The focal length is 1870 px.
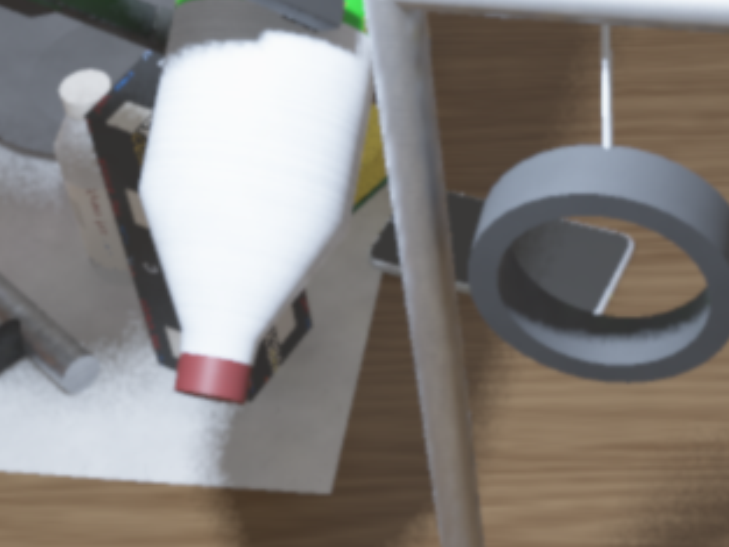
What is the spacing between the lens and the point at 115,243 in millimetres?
1172

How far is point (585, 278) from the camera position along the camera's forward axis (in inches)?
45.19

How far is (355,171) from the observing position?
774 millimetres

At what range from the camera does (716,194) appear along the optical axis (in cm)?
64.0

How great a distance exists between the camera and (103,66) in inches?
53.15

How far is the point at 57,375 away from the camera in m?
1.128

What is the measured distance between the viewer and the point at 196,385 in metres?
0.754

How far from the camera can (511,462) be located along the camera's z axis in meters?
1.066

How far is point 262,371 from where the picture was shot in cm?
111.7
